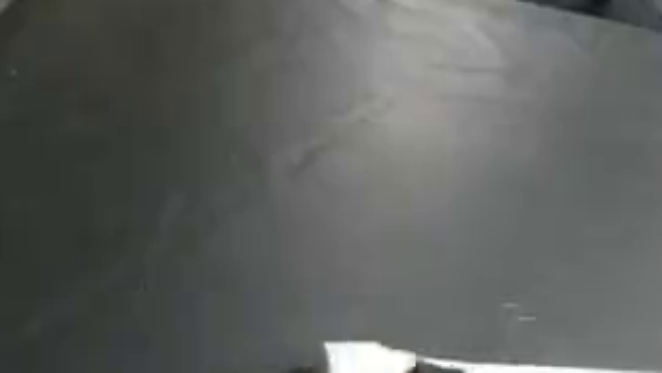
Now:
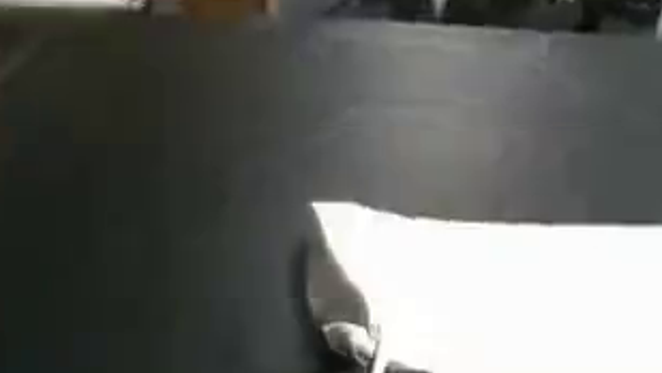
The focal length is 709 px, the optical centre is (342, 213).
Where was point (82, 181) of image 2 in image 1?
[106, 140]
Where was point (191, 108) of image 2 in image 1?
[221, 65]
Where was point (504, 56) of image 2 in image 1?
[544, 51]
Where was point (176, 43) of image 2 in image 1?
out of view
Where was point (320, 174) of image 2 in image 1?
[354, 168]
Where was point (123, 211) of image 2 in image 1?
[149, 184]
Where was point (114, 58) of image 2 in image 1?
out of view
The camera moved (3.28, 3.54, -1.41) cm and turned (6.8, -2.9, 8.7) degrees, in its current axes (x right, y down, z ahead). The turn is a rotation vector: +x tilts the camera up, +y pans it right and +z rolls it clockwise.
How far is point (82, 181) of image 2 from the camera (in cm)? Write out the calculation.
Match in image 1: (106, 140)
Lens distortion: small
Without the rotation = (106, 140) rotated by (-6.8, 2.9, -8.7) degrees = (144, 258)
Disparity in y = 258 − 181 = 77 px
Pixels from centre = 258 − 213 = 45 px
Depth = (focal length × move down − pixels from centre × move ahead) ÷ disparity = (709 × 3.54 − 45 × (-1.41)) ÷ 77 = (2509.86 − (-63.45)) ÷ 77 = 2573.31 ÷ 77 = 33.4 cm
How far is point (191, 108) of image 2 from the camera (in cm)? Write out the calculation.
Match in image 1: (221, 65)
Lens distortion: small
Without the rotation = (221, 65) rotated by (-6.8, 2.9, -8.7) degrees = (245, 168)
Disparity in y = 168 − 108 = 60 px
Pixels from centre = 168 − 213 = -45 px
Depth = (focal length × move down − pixels from centre × move ahead) ÷ disparity = (709 × 3.54 − (-45) × (-1.41)) ÷ 60 = (2509.86 − 63.45) ÷ 60 = 2446.41 ÷ 60 = 40.8 cm
